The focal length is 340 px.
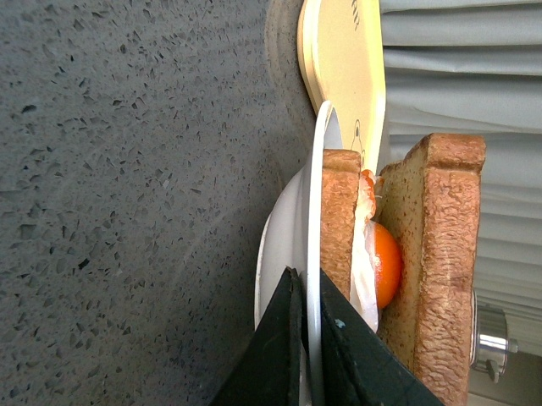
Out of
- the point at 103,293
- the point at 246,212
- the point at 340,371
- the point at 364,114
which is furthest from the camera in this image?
the point at 364,114

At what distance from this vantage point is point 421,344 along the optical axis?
0.11 m

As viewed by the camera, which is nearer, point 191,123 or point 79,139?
point 79,139

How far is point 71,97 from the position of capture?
3.16 inches

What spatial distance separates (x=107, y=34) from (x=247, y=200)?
0.289ft

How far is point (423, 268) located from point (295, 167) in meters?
0.12

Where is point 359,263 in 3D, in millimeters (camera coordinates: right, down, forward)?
(31, 20, 120)

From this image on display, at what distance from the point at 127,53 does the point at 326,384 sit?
0.10 meters

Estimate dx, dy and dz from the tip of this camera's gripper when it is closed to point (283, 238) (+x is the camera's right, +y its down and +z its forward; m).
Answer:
(-0.005, -0.011, 0.006)

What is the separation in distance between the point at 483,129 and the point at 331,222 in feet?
2.05

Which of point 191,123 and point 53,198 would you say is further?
point 191,123

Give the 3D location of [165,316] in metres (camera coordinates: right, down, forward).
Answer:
(-0.036, 0.037, 0.114)

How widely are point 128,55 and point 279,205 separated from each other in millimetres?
66

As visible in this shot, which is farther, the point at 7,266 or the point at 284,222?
the point at 284,222

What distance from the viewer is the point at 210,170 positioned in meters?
0.13

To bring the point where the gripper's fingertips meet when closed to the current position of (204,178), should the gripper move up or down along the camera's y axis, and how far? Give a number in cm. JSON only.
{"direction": "up", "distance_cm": 3.2}

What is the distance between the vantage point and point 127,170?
9.7cm

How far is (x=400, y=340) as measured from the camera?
0.12 m

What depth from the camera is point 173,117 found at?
0.11 m

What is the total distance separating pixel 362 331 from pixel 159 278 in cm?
6.8

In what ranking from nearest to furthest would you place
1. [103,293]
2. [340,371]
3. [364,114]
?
[340,371], [103,293], [364,114]

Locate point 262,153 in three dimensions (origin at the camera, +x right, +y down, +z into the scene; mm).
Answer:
(-4, -27, 170)

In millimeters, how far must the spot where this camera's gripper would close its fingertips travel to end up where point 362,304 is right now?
31

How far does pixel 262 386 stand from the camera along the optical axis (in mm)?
59

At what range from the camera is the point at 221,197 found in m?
0.14

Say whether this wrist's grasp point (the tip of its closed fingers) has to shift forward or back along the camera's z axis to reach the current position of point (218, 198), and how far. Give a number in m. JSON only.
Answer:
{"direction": "forward", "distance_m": 0.035}

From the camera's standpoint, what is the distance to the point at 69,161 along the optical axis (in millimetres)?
81
